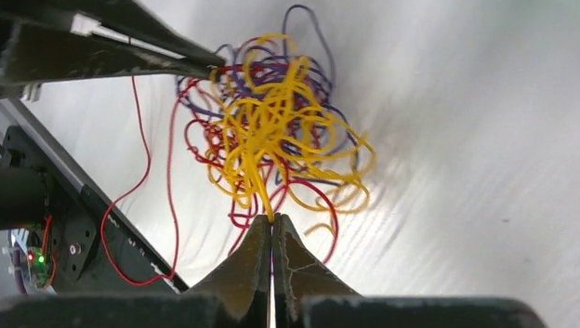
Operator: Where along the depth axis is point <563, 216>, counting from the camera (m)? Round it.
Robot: 0.19
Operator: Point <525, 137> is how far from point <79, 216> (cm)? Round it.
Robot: 36
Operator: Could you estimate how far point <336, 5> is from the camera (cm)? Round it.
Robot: 25
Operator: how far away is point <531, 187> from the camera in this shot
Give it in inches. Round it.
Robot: 8
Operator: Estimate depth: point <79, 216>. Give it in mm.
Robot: 369
